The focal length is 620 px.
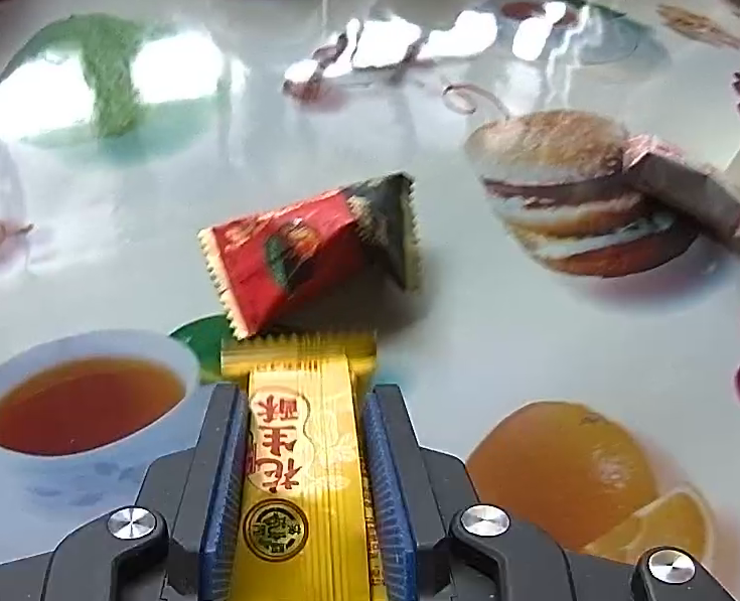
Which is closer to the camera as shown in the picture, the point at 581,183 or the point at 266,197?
the point at 266,197

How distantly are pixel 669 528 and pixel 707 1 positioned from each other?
0.404m

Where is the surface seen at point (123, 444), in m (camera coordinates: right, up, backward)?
(-0.058, -0.036, -0.138)

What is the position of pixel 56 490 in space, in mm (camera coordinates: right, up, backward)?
(-72, -46, -128)

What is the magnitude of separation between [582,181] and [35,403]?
19.8 centimetres

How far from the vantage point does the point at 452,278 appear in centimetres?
18.5

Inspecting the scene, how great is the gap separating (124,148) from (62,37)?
8.3 centimetres

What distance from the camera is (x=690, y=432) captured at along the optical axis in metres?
0.168

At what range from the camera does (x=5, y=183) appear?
17.6 cm

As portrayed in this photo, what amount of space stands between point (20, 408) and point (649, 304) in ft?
0.628

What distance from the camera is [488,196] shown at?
0.685 ft

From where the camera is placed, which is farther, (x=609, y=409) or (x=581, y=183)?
(x=581, y=183)

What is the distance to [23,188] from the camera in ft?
0.578

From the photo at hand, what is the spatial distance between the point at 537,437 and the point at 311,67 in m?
0.165

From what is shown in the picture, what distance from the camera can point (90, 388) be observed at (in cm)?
14.5

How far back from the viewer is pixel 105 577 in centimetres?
6.7

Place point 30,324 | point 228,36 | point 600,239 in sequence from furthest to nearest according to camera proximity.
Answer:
point 228,36, point 600,239, point 30,324

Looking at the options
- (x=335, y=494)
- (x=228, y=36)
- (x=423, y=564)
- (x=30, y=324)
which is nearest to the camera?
(x=423, y=564)

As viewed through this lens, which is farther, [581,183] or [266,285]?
[581,183]

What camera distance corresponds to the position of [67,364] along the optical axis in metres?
0.147

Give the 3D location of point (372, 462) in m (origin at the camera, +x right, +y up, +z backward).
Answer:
(0.001, -0.028, -0.106)

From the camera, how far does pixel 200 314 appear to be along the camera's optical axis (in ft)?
0.535

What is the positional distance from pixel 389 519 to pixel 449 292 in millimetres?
101
